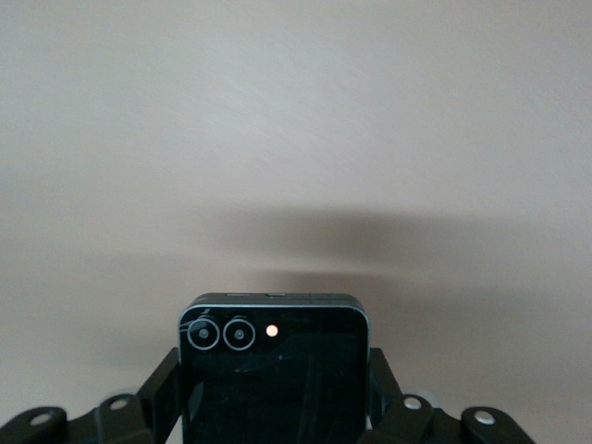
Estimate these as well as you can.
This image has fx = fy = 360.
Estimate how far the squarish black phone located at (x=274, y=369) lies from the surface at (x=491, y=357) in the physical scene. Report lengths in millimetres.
197
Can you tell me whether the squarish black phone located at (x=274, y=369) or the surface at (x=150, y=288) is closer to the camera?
squarish black phone located at (x=274, y=369)
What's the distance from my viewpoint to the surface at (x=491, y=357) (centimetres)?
25.4
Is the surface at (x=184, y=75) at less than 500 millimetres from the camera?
yes
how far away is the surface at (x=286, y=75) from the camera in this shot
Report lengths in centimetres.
23.0
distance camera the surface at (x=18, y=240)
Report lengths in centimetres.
26.2
